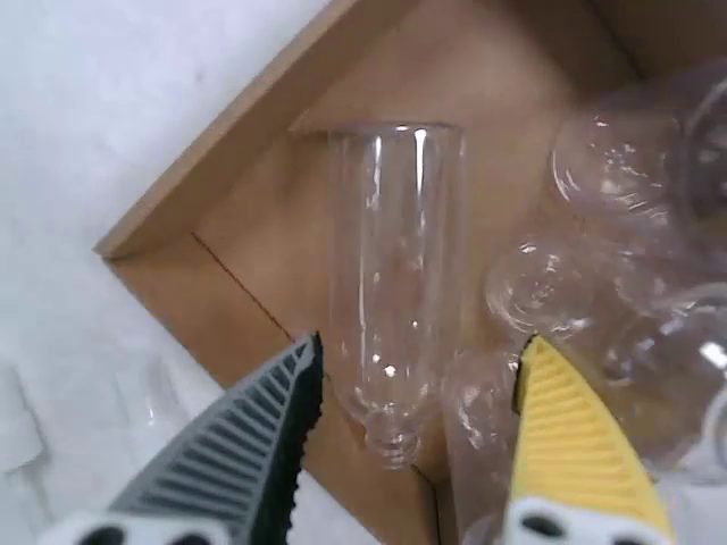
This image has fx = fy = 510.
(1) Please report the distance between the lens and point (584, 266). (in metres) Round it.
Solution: Approximately 0.19 m
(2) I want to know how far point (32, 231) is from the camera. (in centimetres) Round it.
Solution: Approximately 20 cm
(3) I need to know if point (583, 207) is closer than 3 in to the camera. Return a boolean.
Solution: False
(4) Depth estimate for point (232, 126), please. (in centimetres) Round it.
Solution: Approximately 14 cm
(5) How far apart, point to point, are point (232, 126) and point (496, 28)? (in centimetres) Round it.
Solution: Approximately 10 cm
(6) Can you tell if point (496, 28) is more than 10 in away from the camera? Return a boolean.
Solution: False
